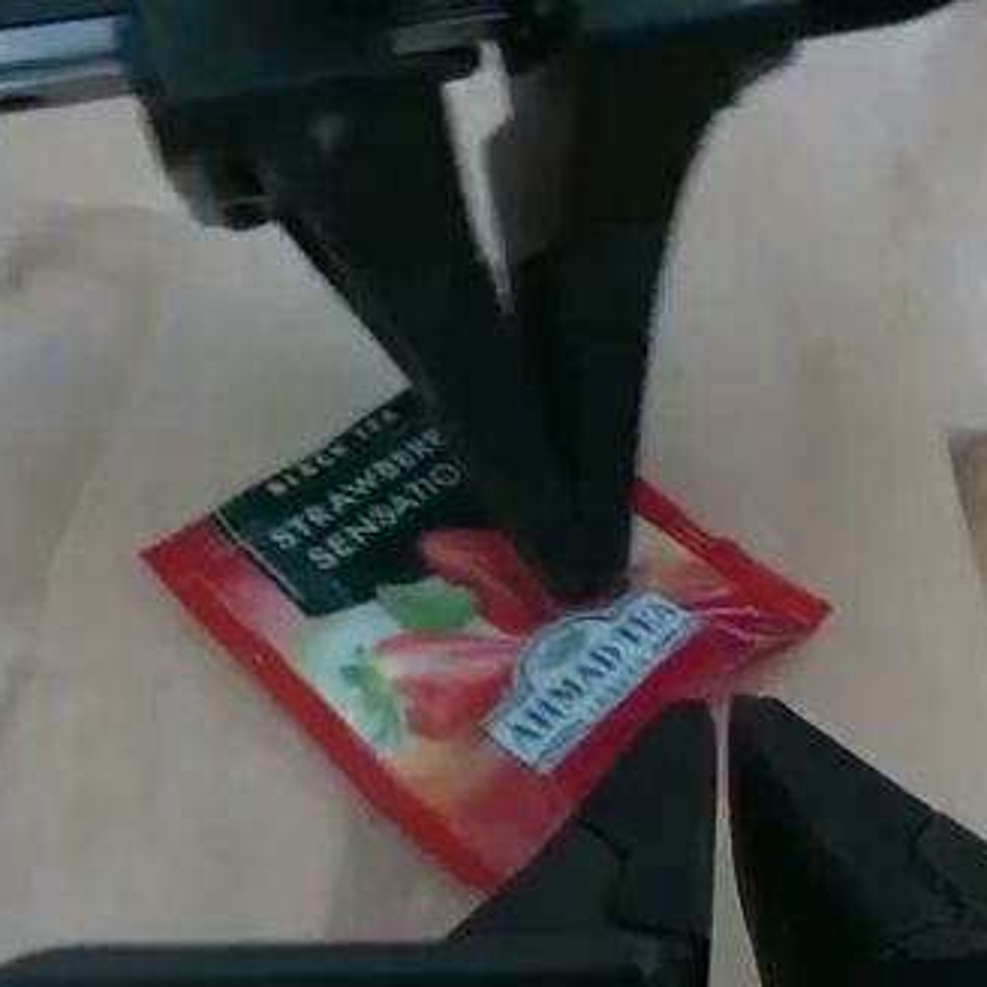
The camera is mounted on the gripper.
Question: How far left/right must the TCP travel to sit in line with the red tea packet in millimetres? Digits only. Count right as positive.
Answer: -30

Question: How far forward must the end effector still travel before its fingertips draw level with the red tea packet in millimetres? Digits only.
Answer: 23

